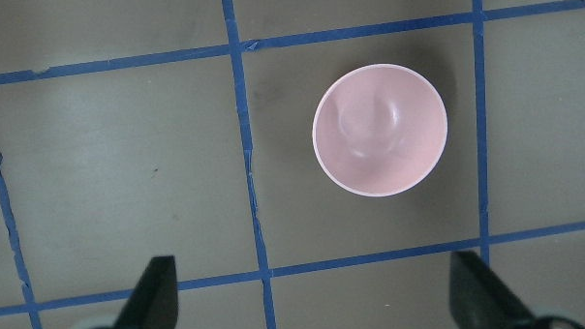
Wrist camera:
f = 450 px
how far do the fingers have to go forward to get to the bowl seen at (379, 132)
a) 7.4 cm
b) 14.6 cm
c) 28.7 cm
c) 28.7 cm
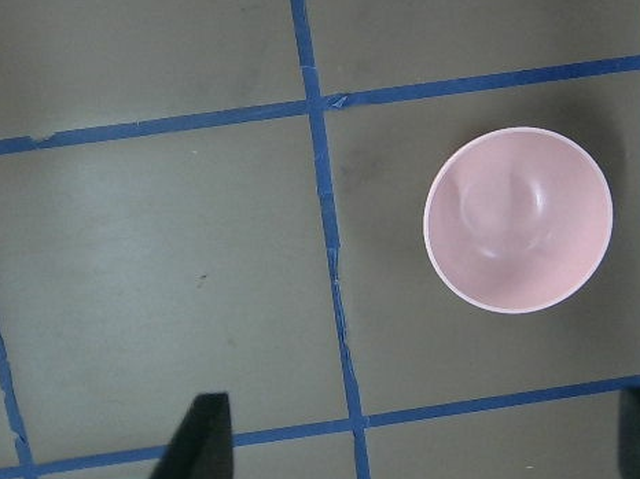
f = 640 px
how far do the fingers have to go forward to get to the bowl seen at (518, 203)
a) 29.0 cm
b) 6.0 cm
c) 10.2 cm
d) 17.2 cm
a) 29.0 cm
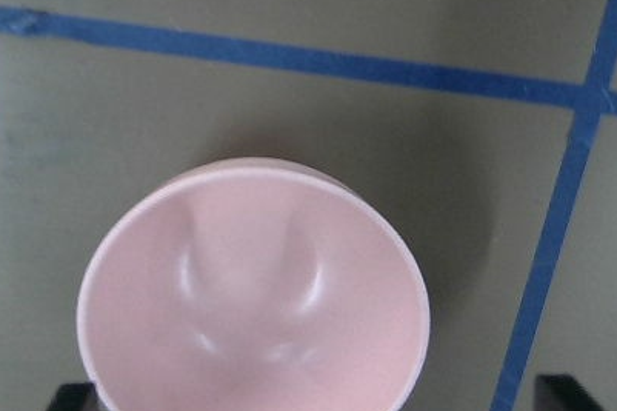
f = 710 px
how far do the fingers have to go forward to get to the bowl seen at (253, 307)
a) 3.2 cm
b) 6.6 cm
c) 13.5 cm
c) 13.5 cm
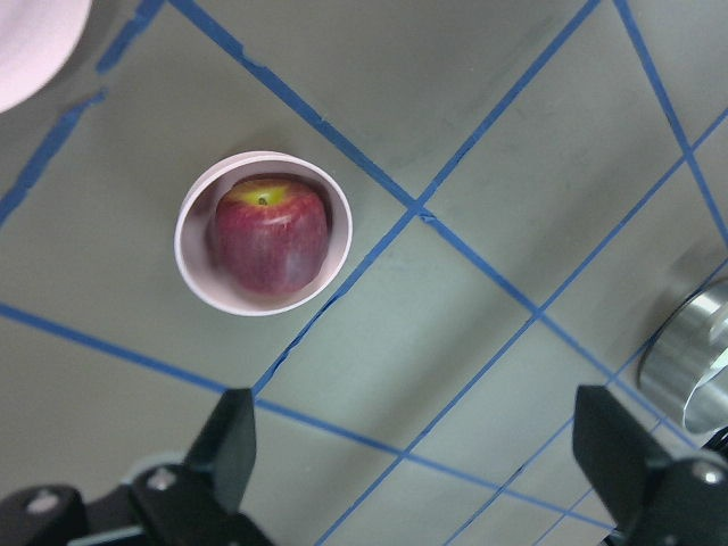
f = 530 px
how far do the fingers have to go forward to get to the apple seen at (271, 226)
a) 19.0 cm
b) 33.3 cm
a) 19.0 cm
